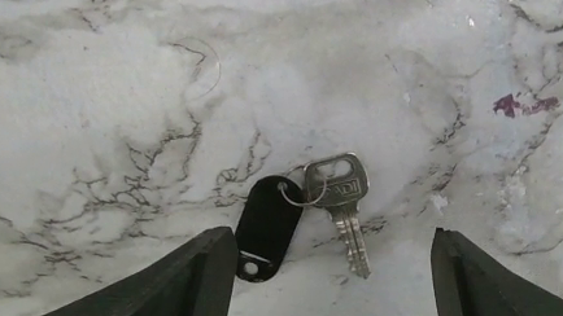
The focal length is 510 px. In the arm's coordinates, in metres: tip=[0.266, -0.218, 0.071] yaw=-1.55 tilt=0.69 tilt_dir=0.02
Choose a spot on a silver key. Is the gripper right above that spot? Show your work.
Silver key: pixel (335, 180)
Spot straight below the gripper: (339, 199)
Error right in the image ~ -0.002 m
Error up in the image ~ 0.007 m
Image right, in the arm's axes = (cos(yaw), sin(yaw)) = (cos(-1.55), sin(-1.55)) = (0.021, -1.000)
Image up, in the arm's axes = (-sin(yaw), cos(yaw)) = (1.000, 0.021)
Move = error right * image right + error up * image up = -0.002 * (0.021, -1.000) + 0.007 * (1.000, 0.021) = (0.007, 0.002) m
Goal = tip + move = (0.266, -0.218) + (0.007, 0.002) = (0.273, -0.216) m
Distance to move = sqrt(0.007**2 + 0.002**2) = 0.007 m
Lined up (within 0.02 m)? 0.007 < 0.02, so yes
